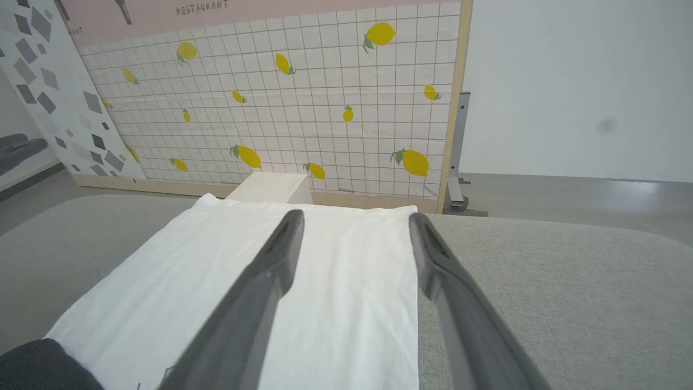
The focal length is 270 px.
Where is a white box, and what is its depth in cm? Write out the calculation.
Location: (266, 187)
Endpoints: (239, 186), (309, 189)
Apparent size = √((309 - 239)² + (189 - 186)²) = 70 px
True size ≈ 25.1 cm
Distance from the camera = focal length × true size / apparent size = 270 × 25.1 / 70 = 96.8 cm
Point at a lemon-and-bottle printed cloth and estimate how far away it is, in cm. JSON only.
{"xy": [342, 345], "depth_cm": 22.1}
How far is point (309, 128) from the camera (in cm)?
86.9
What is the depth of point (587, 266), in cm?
28.0
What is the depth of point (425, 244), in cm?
9.1
